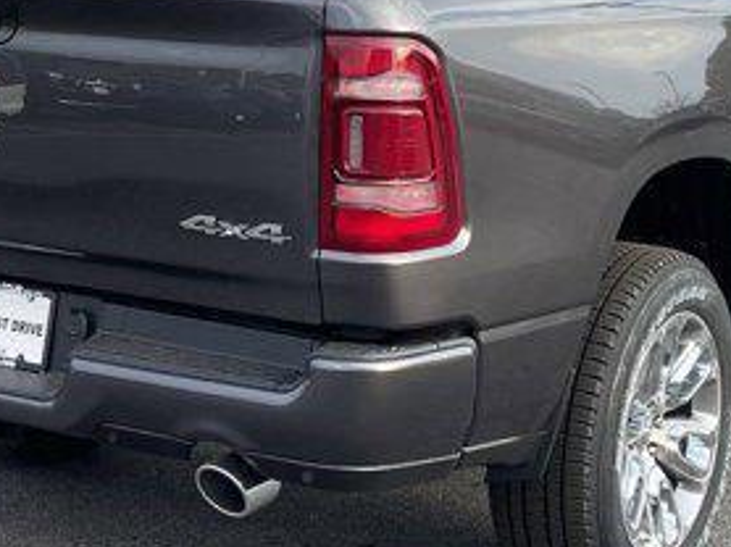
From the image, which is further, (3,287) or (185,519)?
(185,519)

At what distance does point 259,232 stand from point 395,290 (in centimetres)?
27

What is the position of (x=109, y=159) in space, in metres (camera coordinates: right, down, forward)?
(-0.49, -0.22, 3.32)

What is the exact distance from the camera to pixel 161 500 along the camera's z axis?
4.61 metres

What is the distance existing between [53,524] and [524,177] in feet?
5.72

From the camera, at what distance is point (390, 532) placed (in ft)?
14.5

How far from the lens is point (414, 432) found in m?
3.21

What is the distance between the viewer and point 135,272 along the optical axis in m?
3.35

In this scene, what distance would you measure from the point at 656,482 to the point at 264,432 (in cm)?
116

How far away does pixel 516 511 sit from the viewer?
3763 mm

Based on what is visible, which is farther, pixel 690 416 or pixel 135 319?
pixel 690 416

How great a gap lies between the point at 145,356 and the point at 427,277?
22.6 inches

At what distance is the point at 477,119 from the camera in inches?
126

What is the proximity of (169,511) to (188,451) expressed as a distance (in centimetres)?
126

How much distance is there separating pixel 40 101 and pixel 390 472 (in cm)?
98

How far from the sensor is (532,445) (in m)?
3.52

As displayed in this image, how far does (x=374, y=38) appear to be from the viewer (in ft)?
10.0

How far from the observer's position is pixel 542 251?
339 centimetres

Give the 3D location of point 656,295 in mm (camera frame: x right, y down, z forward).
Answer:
(618, 47, 3731)

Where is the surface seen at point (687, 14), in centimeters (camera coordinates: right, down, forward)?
(72, -58, 387)

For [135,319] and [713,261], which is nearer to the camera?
[135,319]
